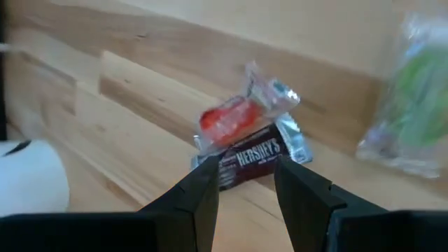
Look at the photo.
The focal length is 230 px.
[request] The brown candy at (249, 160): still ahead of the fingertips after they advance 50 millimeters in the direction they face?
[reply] no
